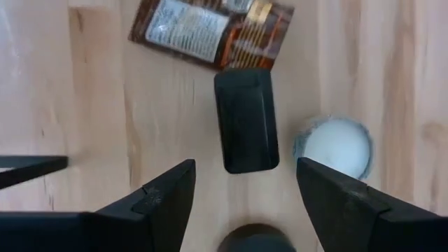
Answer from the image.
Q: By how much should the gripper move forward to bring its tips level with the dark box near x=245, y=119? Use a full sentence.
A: Ignoring sideways offset, the dark box near x=245, y=119 is ahead of the fingertips along the gripper's pointing direction by 18 millimeters.
